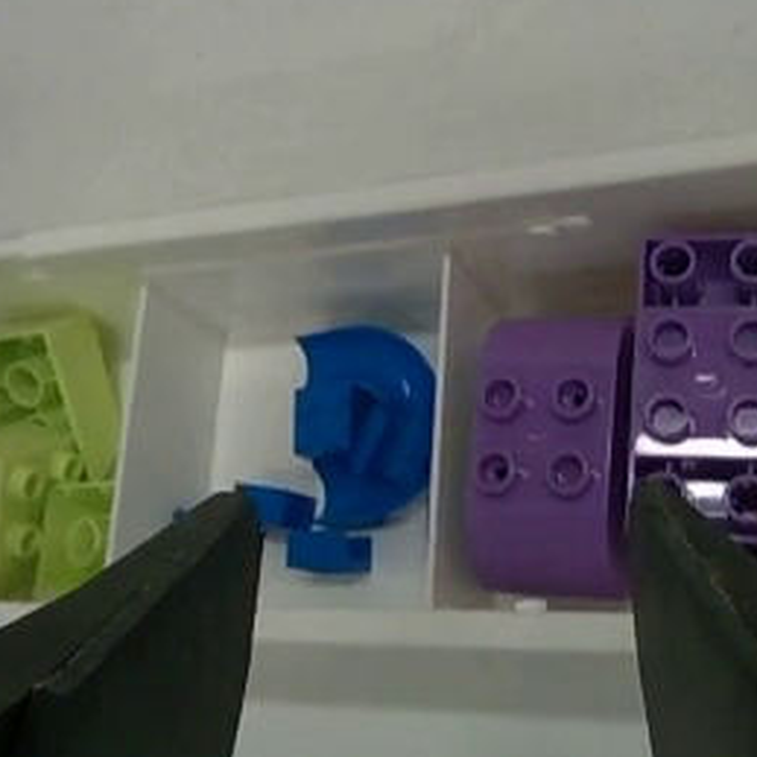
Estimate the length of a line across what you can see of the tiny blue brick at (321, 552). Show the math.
Actual size ~ 2.0 cm
Edges: (287, 552), (369, 552)
Size in pixels = 369 - 287 = 82 px
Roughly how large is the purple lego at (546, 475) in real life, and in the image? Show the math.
Actual size ~ 5.9 cm
Edges: (544, 593), (549, 319)
Size in pixels = sqrt((549 - 544)**2 + (593 - 319)**2) = 274 px
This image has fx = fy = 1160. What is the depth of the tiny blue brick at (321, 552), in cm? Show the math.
Depth = focal length * actual size / size in pixels = 1160 * 2.0 / 82 = 28.3 cm
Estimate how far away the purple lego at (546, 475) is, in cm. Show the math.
Depth = focal length * actual size / size in pixels = 1160 * 5.9 / 274 = 25.0 cm
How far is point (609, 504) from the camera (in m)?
0.234
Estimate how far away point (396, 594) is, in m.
0.289
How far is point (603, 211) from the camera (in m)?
0.245
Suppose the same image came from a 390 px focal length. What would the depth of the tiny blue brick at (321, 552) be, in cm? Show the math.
Depth = focal length * actual size / size in pixels = 390 * 2.0 / 82 = 9.5 cm
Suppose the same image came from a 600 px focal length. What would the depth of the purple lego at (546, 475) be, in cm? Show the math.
Depth = focal length * actual size / size in pixels = 600 * 5.9 / 274 = 12.9 cm
